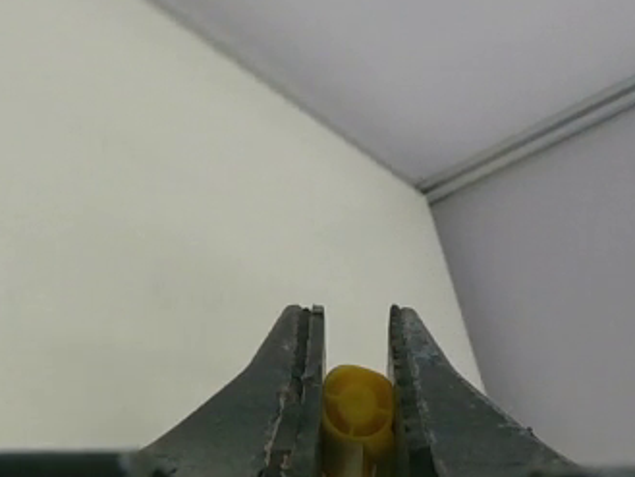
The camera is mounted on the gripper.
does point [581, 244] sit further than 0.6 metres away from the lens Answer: Yes
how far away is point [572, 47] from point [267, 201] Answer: About 0.413 metres, straight-line.
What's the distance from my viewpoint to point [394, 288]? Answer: It's about 0.774 metres away.
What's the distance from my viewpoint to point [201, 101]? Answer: It's 0.616 metres away.
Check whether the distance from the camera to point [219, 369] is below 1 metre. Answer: Yes
